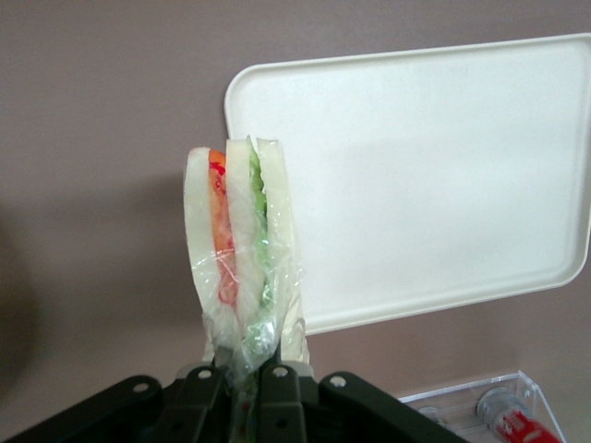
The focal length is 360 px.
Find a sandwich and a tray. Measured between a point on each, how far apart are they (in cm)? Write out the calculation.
Sandwich: pixel (242, 268), depth ≈ 13.1 cm
Tray: pixel (434, 175), depth ≈ 36.3 cm
Offset in the image plane ≈ 17.3 cm
Depth offset = 36.3 - 13.1 = 23.2 cm
Total distance = √(offset in the image plane² + depth offset²) = √(17.3² + 23.2²) = 28.9 cm
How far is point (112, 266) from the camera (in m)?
0.34
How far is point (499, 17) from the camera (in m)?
0.34
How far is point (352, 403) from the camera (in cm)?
10.0
